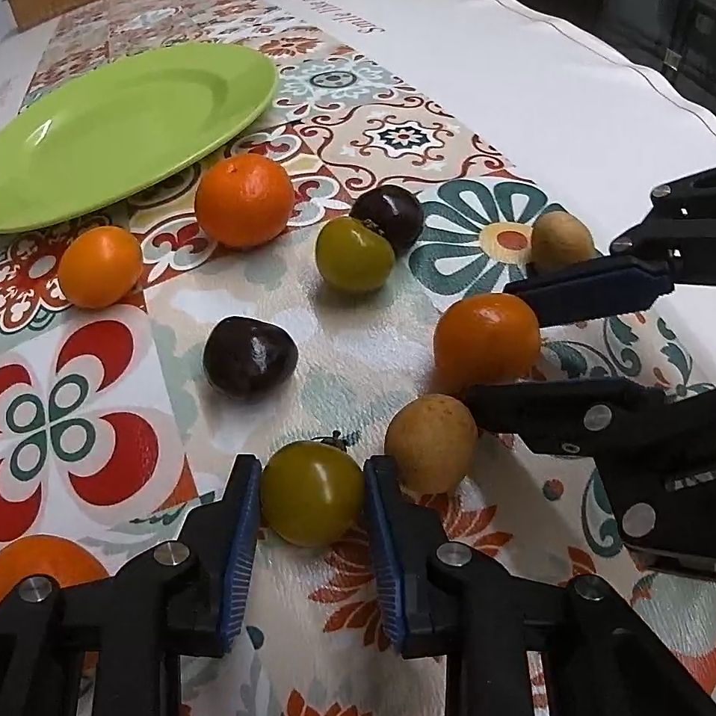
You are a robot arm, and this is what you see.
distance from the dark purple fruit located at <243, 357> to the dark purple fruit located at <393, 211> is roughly 8.0 cm
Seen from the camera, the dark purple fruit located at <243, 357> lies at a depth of 13.5 cm.
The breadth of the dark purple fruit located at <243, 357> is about 2.8 cm.
